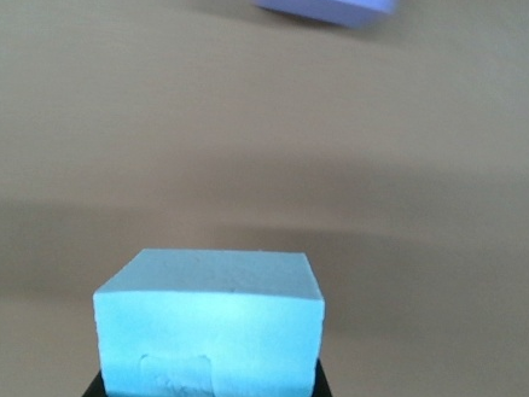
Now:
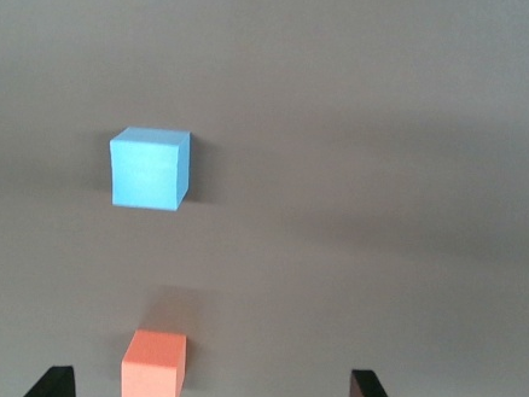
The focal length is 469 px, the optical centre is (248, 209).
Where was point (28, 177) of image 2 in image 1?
[50, 332]
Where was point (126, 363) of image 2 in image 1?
out of view
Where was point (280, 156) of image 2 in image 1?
[440, 293]
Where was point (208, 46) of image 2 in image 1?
[352, 139]
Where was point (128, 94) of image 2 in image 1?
[223, 208]
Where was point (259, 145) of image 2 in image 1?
[411, 278]
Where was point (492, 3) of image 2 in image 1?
out of view
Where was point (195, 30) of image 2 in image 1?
[335, 116]
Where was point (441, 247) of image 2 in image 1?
out of view
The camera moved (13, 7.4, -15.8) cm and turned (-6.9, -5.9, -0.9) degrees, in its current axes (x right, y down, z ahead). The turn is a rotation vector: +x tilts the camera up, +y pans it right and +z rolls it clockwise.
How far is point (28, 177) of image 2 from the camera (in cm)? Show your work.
In image 1: (50, 332)
Lens distortion: small
Without the rotation = (50, 332) rotated by (6.9, 5.9, 0.9) degrees = (107, 267)
Shift in y = 267 − 177 = 90 px
Pixels from centre = 267 − 209 = 58 px
Depth = (focal length × move down − pixels from centre × move ahead) / shift = (469 × 7.4 − 58 × (-15.8)) / 90 = (3470.6 − (-916.4)) / 90 = 4387 / 90 = 48.7 cm
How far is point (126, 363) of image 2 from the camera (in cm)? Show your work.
In image 1: out of view, so can't triangulate
Depth by eye ≈ 50.1 cm
